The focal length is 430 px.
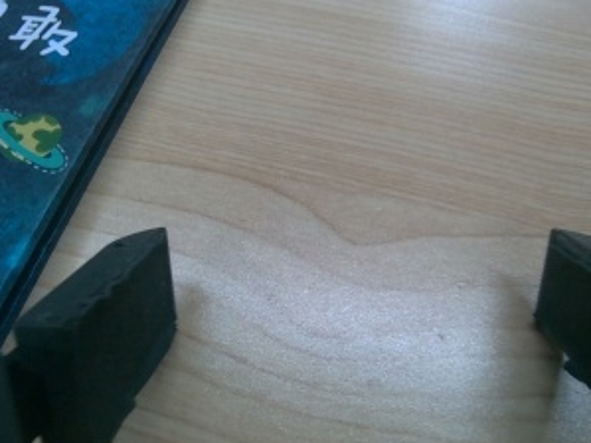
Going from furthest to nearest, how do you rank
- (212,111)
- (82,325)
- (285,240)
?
(212,111), (285,240), (82,325)

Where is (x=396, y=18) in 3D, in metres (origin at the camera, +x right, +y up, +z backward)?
(0.035, 0.071, -0.148)

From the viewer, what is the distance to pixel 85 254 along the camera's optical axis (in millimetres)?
110

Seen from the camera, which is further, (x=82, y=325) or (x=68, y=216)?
(x=68, y=216)

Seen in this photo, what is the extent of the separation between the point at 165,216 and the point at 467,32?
11.6cm

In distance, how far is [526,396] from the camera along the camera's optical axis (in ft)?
0.293

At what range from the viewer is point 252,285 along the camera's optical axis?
104mm

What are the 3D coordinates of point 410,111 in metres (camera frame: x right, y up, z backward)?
(0.035, 0.033, -0.128)

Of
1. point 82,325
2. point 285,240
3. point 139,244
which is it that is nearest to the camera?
point 82,325

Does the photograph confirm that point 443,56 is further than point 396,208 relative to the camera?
Yes

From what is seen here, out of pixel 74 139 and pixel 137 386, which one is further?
pixel 74 139

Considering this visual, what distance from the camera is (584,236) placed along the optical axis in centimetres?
8.0

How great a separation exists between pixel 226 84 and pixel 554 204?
102 mm

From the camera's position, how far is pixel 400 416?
0.089 m

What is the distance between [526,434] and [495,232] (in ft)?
0.155

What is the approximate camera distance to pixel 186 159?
0.123 metres

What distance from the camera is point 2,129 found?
0.119 meters

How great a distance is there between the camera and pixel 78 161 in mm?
114

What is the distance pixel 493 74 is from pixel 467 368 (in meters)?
0.094

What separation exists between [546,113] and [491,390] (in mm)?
85

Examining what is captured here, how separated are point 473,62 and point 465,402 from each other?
4.13 inches

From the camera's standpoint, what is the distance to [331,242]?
10.9 centimetres

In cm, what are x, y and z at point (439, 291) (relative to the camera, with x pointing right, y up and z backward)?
(3.5, -1.7, -10.1)
